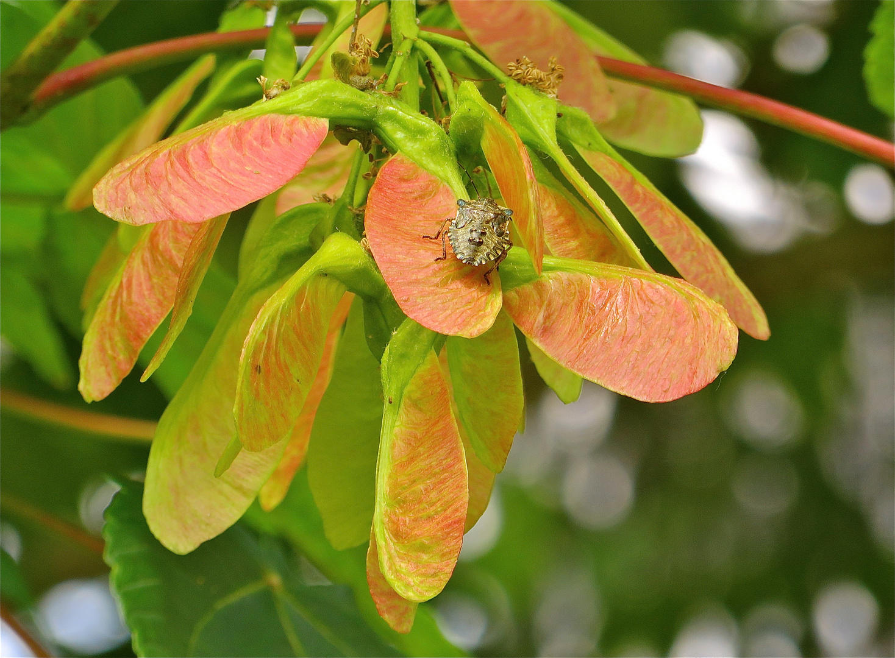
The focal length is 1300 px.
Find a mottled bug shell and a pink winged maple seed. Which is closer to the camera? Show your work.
Mottled bug shell: pixel (480, 231), depth ≈ 13.4 cm
Pink winged maple seed: pixel (205, 442), depth ≈ 15.6 cm
Compare the depths: 13.4 < 15.6
Answer: mottled bug shell
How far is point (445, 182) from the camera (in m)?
0.138
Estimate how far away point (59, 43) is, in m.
0.185
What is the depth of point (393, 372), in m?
0.139
